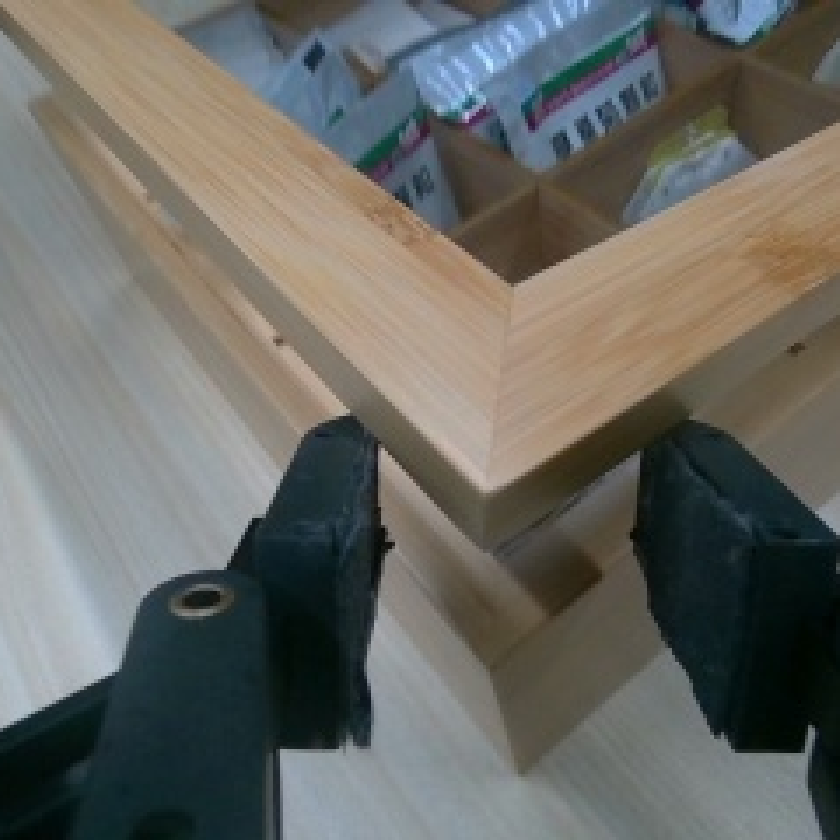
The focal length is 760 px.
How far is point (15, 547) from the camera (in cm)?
22.6
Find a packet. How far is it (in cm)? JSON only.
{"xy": [379, 134], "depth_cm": 18.9}
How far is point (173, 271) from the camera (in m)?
0.177
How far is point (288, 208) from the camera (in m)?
0.101
